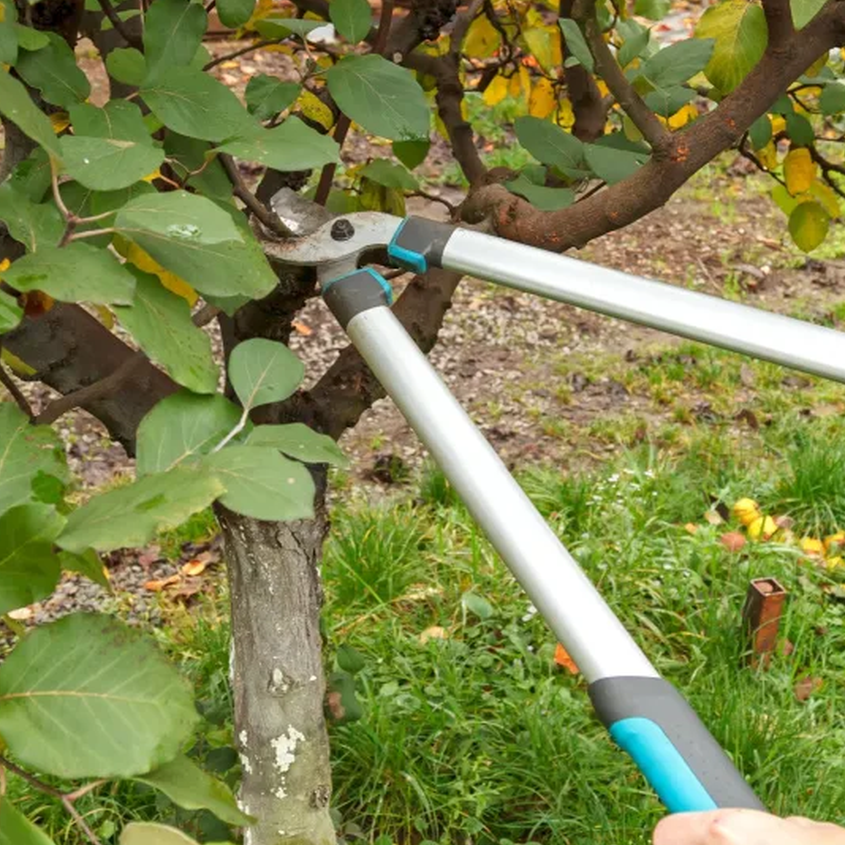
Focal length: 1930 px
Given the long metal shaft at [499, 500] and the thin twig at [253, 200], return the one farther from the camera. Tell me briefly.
The thin twig is further away.

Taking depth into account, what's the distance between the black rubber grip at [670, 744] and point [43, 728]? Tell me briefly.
roughly 37.5 centimeters

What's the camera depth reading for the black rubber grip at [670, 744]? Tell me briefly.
Around 110.5 centimeters.

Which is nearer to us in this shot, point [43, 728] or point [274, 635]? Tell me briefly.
Point [43, 728], by the look of it.

